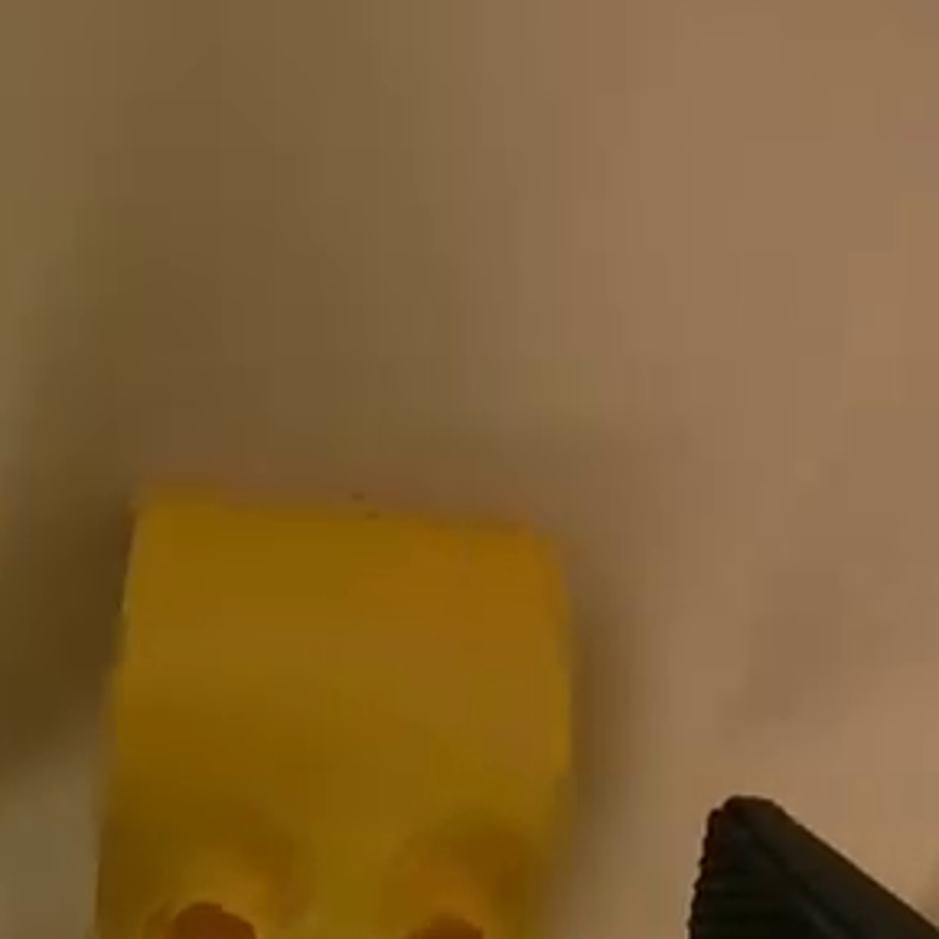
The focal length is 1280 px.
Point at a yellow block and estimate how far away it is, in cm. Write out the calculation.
Position in the image: (347, 686)
Opposite edges: (100, 836), (563, 859)
Span in the image = √((563 - 100)² + (859 - 836)²) = 464 px
Real span ≈ 3.2 cm
Distance = focal length · real span / span in the image = 1280 · 3.2 / 464 = 8.8 cm
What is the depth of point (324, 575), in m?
0.092
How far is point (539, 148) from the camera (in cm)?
9.7
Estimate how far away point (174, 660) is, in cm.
8.6
